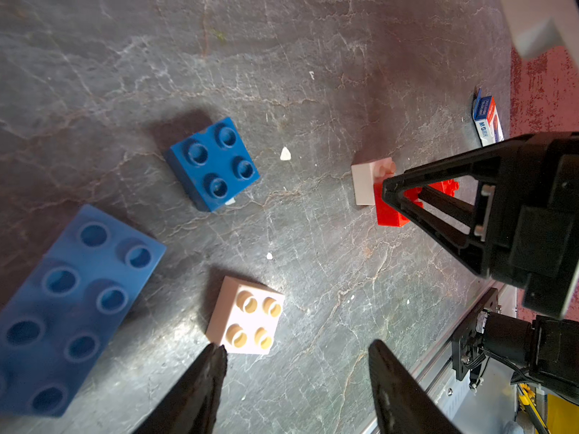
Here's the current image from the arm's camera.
What's the distance to the spot at (296, 183) from the camera position? Measure in mm. Tell me briefly. -> I'd estimate 169 mm.
How far away does the spot at (95, 145) sit from the point where this was shot? Measure in mm. Tell me briefly. -> Somewhere near 104 mm.
Do you think the small blue brick located at (213, 163) or the spot at (329, 340) is closer to the camera? Tell me briefly. -> Closer: the small blue brick located at (213, 163)
